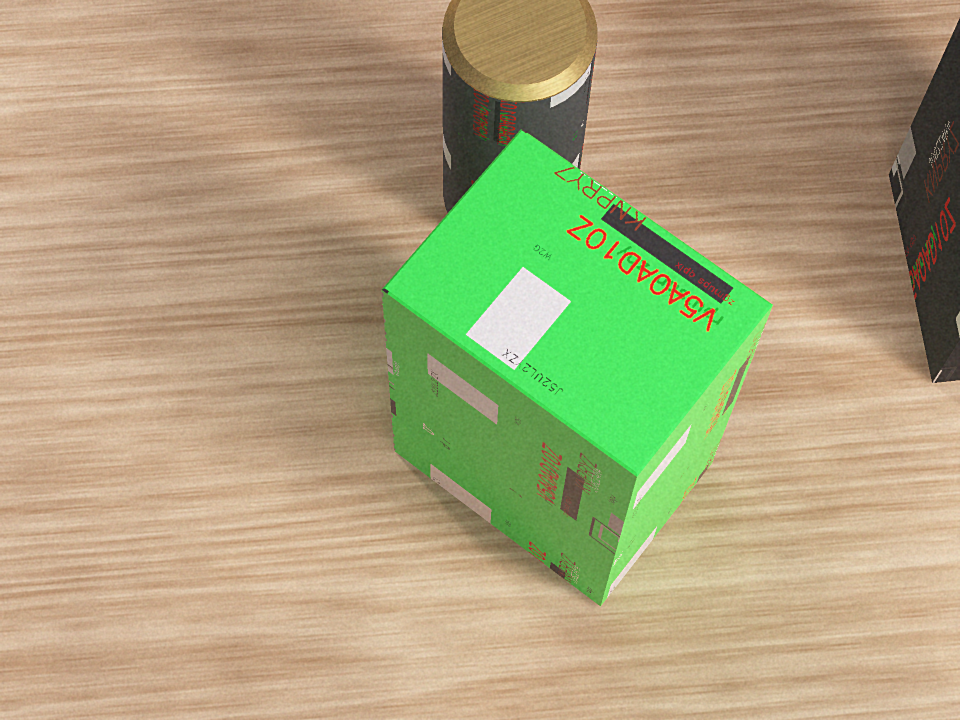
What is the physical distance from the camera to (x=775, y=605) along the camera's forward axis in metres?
0.762

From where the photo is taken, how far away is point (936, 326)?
779 mm

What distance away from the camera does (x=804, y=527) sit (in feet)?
2.536

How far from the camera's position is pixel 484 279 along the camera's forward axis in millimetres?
634

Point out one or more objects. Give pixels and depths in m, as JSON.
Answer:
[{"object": "can", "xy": [513, 81], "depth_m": 0.688}]

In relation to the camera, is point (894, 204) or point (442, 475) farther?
point (894, 204)

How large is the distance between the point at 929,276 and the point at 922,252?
0.011 metres

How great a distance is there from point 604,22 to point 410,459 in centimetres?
20.8

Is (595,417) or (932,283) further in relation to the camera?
(932,283)

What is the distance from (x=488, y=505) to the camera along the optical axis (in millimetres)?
752

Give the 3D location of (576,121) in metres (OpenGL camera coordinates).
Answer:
(0.034, 0.084, -0.725)

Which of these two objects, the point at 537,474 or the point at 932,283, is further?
the point at 932,283

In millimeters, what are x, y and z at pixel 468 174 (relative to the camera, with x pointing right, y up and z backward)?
(-4, 68, -755)

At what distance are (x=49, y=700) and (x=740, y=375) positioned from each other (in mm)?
278

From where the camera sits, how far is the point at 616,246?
63.9 cm

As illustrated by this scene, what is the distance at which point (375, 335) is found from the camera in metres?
0.798

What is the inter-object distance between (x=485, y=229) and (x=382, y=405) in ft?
0.537

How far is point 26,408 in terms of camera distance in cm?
78.6
